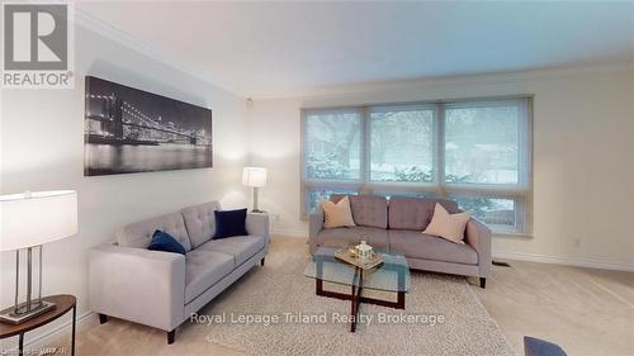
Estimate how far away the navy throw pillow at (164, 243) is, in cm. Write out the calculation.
Edges: (147, 247), (186, 252)
True span: about 33.4 cm
Span in the image = sqrt((186 - 147)^2 + (252 - 247)^2) = 39 px
Focal length: about 270 px
Depth = focal length * true span / span in the image = 270 * 33.4 / 39 = 231.2 cm
